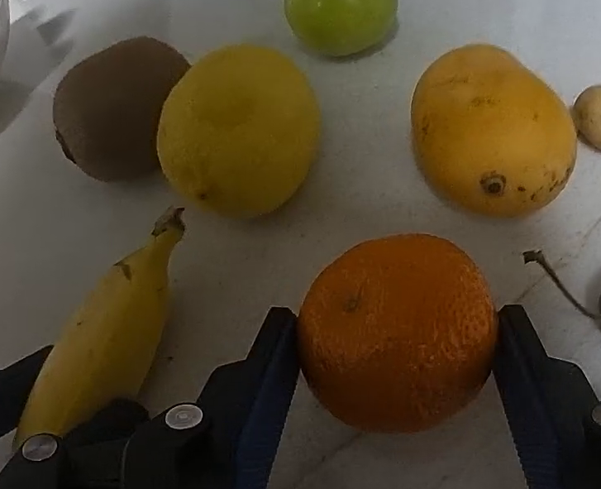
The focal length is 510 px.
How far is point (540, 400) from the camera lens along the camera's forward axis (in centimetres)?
8.0

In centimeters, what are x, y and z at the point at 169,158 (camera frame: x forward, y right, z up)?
(16.2, -4.3, 2.7)

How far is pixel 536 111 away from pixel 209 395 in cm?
11.4

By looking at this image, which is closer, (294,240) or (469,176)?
(469,176)

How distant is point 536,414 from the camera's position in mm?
80

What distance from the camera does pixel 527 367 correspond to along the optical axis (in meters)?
0.09

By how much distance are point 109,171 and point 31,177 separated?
68 millimetres

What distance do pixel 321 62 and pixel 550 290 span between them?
5.87 inches

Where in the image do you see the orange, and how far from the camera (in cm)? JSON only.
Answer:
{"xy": [397, 332], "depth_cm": 10.0}

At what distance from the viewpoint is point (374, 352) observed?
0.10 meters

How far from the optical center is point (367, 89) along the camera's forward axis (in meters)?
0.21

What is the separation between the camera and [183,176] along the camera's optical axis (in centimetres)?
16.1

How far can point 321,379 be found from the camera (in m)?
0.11

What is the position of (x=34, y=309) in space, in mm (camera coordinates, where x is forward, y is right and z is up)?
(182, -107, -28)

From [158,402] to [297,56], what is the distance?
0.17 metres

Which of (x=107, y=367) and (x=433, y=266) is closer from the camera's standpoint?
(x=433, y=266)

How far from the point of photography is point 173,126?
158mm

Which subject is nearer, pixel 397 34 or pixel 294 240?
pixel 294 240
